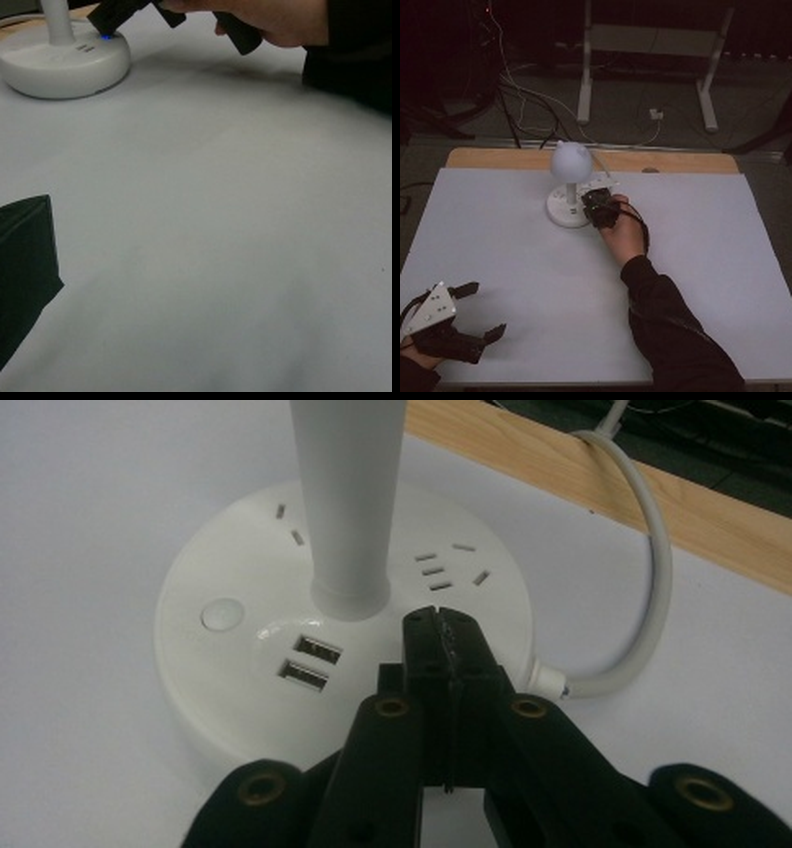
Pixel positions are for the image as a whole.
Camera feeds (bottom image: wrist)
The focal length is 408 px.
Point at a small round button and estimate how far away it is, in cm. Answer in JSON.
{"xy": [221, 615], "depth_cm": 11.8}
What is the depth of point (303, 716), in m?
0.10
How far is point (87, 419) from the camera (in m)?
0.21
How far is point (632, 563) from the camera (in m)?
0.18
